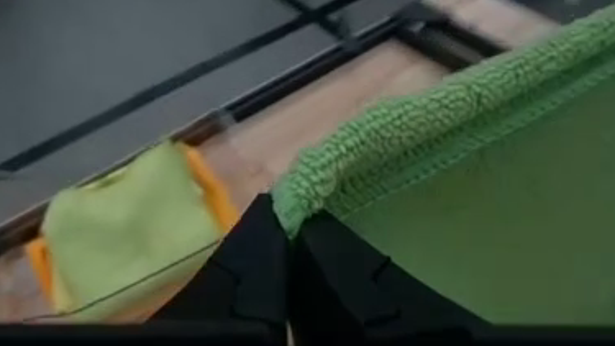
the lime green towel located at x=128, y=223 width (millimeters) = 158
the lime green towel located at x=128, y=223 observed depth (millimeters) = 522
